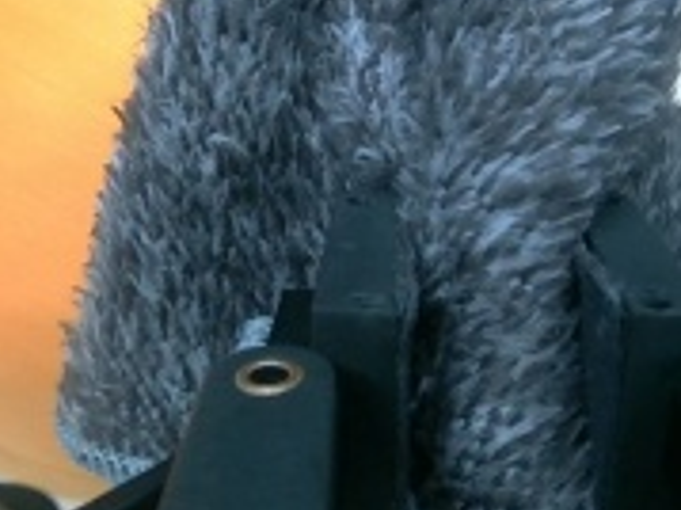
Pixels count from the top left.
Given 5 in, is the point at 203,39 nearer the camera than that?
yes

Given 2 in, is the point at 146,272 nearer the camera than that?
no

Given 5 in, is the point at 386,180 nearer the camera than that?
yes

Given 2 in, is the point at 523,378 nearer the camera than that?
no

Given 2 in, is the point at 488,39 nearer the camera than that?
no

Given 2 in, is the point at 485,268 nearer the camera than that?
no

